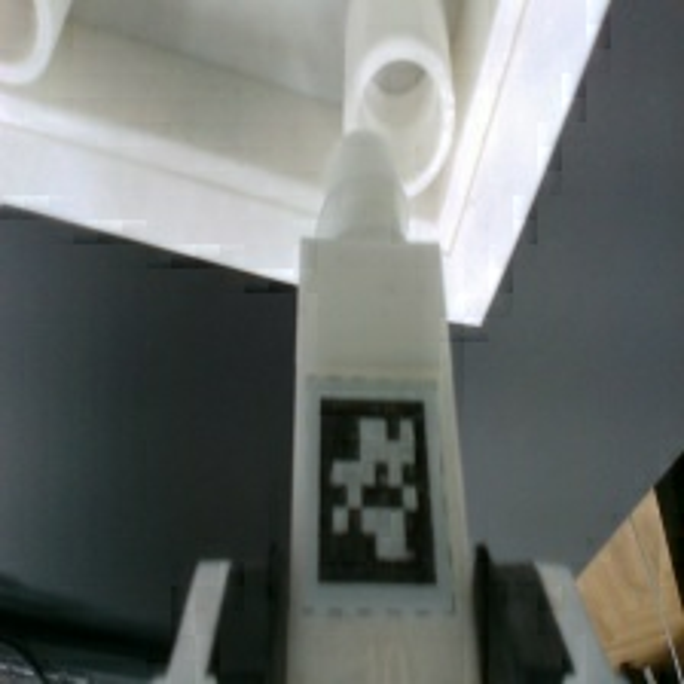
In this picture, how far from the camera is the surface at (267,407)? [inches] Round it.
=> 10 inches
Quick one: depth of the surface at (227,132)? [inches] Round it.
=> 6 inches
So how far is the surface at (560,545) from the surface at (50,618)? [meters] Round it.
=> 0.40 meters
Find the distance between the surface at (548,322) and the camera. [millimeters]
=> 228 millimeters
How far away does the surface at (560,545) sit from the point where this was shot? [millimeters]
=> 328 millimeters
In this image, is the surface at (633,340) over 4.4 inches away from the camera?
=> yes
